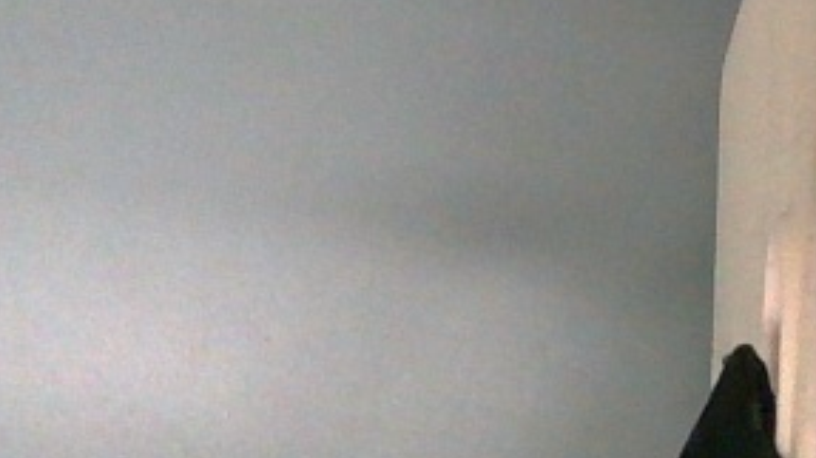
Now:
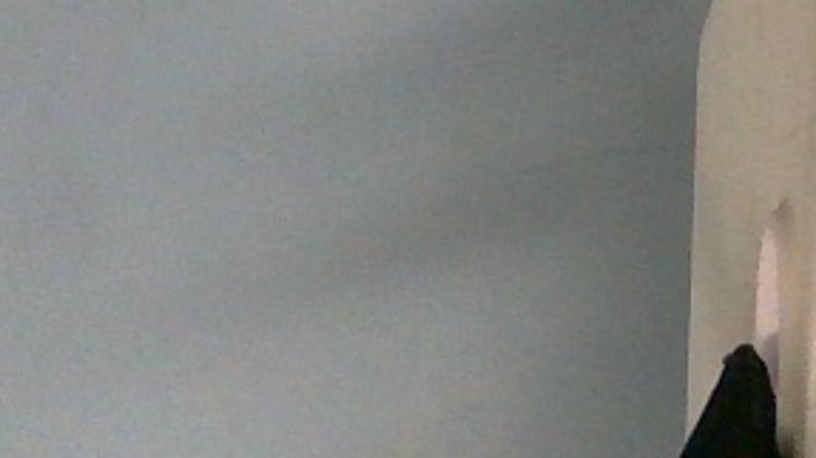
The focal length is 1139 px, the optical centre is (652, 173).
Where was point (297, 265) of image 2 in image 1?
[241, 156]
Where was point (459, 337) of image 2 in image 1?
[438, 251]
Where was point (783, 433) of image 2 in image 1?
on the gripper
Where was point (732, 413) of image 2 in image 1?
on the gripper
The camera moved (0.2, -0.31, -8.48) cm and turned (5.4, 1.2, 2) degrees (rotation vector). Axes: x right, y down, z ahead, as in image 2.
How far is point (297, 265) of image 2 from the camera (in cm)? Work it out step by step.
In image 1: (241, 156)
Lens distortion: small
Without the rotation = (241, 156) rotated by (-5.4, -1.2, -2) degrees = (214, 279)
Shift in x = 214 - 297 = -83 px
Pixels from centre = 214 - 652 = -438 px
Depth = (focal length × move right - pixels from centre × move ahead) / shift = (1139 × 0.2 - (-438) × (-8.48)) / (-83) = (227.8 - 3714.24) / (-83) = -3486.44 / (-83) = 42.0 cm
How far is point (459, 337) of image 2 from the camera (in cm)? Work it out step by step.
In image 1: (438, 251)
Lens distortion: small
Without the rotation = (438, 251) rotated by (-5.4, -1.2, -2) degrees = (415, 368)
Shift in x = 415 - 459 = -44 px
Pixels from centre = 415 - 652 = -237 px
Depth = (focal length × move right - pixels from centre × move ahead) / shift = (1139 × 0.2 - (-237) × (-8.48)) / (-44) = (227.8 - 2009.76) / (-44) = -1781.96 / (-44) = 40.5 cm
